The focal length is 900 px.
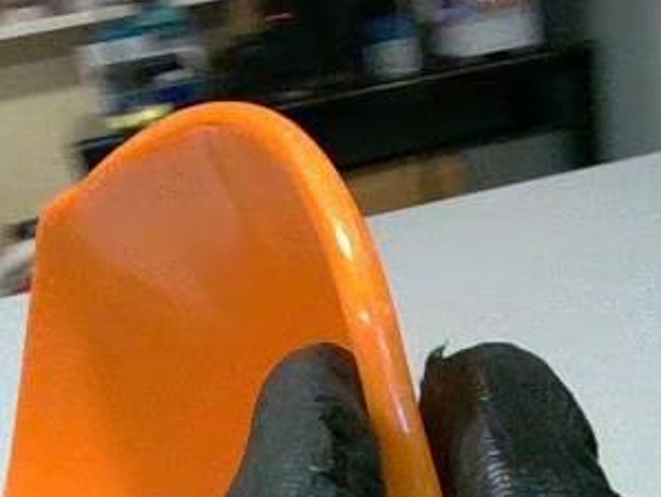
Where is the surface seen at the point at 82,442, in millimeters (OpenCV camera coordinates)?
(-55, 43, 197)

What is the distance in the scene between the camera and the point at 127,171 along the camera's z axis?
0.154 metres

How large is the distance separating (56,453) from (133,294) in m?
0.051

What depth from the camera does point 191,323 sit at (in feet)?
0.537

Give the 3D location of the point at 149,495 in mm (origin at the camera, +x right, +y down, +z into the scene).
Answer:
(-40, 54, 193)

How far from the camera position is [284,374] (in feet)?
0.282

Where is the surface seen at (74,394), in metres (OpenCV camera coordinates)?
(-0.056, 0.032, 0.194)

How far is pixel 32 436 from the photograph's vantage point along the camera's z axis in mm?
197

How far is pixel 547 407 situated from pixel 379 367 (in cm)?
1.5

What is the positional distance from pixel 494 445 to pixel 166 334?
10.7 cm

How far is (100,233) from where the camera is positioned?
0.169 meters

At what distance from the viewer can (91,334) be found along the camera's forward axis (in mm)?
186

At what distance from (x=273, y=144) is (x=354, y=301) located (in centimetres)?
3.2

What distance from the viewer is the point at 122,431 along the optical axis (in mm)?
193

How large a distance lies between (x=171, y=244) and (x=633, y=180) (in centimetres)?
83.9

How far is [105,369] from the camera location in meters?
0.189

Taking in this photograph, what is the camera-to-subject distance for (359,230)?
0.095m

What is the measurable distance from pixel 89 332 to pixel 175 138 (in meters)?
0.063
